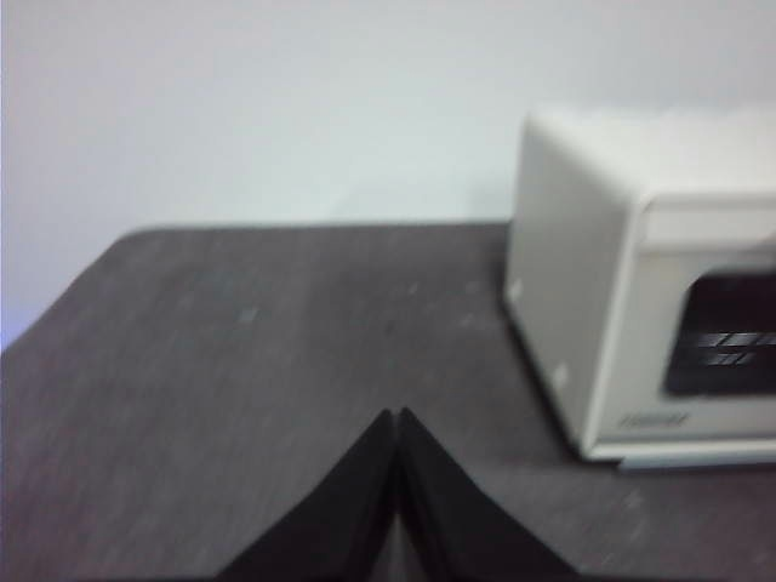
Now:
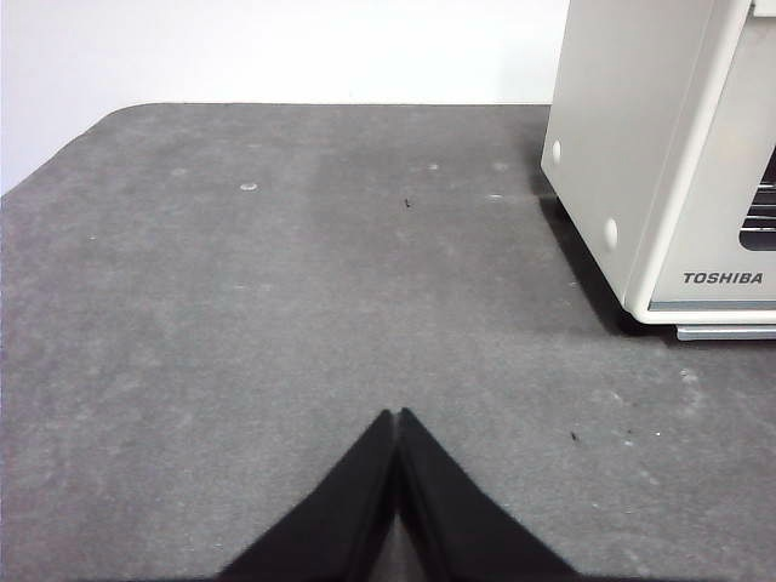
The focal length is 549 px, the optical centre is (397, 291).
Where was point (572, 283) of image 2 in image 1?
[535, 409]
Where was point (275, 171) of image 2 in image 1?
[272, 297]
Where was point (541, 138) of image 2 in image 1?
[505, 262]
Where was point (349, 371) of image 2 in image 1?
hidden
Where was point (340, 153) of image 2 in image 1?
[329, 276]
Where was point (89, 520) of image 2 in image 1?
out of view
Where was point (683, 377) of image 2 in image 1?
[627, 506]
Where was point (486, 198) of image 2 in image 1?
[460, 322]
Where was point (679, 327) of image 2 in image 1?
[621, 461]
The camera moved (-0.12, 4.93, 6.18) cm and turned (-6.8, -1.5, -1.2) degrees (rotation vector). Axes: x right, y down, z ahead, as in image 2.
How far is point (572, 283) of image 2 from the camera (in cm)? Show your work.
In image 1: (535, 409)
Lens distortion: small
Corrected for the turn = (535, 409) rotated by (6.8, 1.5, 1.2) degrees = (546, 346)
Shift in y = 346 - 283 = 63 px
Pixels from centre = 346 - 291 = 55 px
Depth = (focal length × move down - pixels from centre × move ahead) / shift = (549 × 4.93 - 55 × 6.18) / 63 = (2706.57 - 339.9) / 63 = 2366.67 / 63 = 37.6 cm
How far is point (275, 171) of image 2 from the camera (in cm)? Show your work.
In image 1: (272, 297)
Lens distortion: small
Corrected for the turn = (272, 297) rotated by (6.8, 1.5, 1.2) degrees = (287, 229)
Shift in y = 229 - 171 = 58 px
Pixels from centre = 229 - 291 = -62 px
Depth = (focal length × move down - pixels from centre × move ahead) / shift = (549 × 4.93 - (-62) × 6.18) / 58 = (2706.57 - (-383.16)) / 58 = 3089.73 / 58 = 53.3 cm
